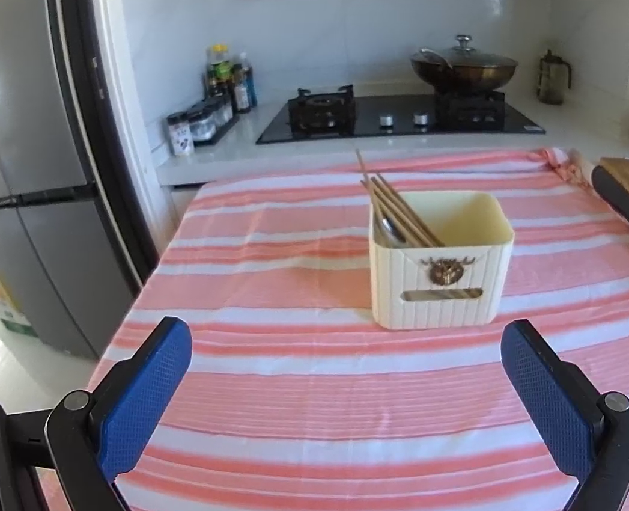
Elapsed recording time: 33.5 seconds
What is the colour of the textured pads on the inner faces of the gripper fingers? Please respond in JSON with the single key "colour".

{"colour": "blue"}

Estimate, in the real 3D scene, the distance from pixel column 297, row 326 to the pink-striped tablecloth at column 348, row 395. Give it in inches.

4.9 inches.

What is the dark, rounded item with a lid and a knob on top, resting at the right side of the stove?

A lidded cooking pan

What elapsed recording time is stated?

33.5 seconds

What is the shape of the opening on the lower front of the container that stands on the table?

The opening is a wide, horizontal slot.

